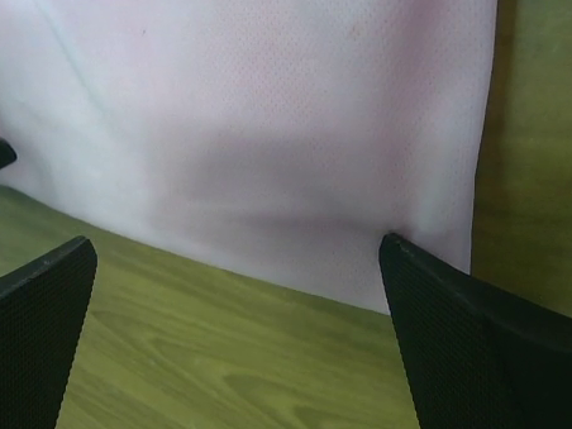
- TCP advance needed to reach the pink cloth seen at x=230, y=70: 5.1 cm
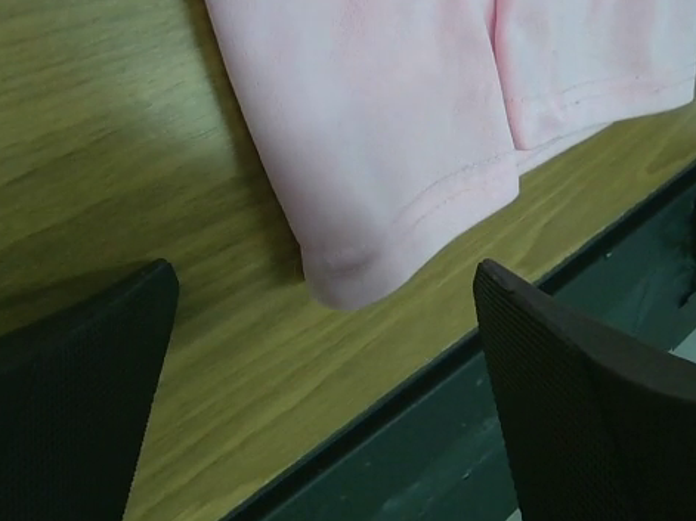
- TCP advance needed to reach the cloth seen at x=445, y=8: 7.8 cm
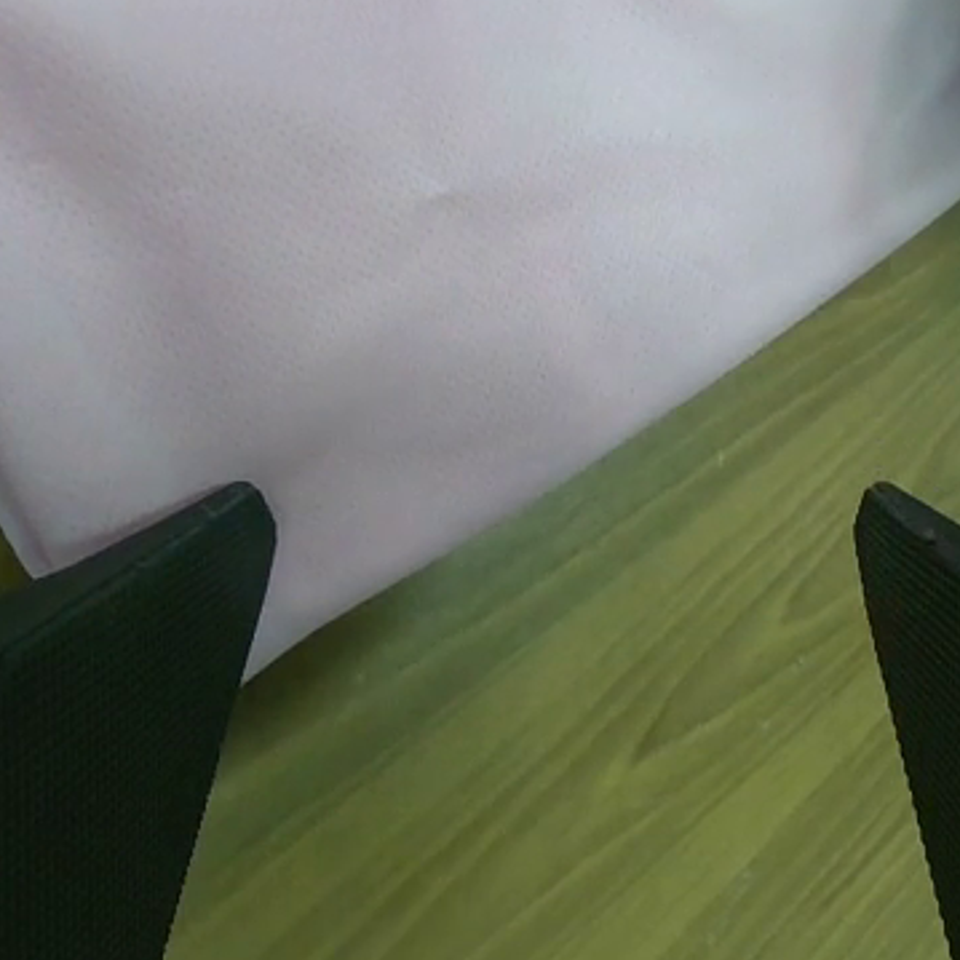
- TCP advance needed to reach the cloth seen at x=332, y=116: 4.6 cm
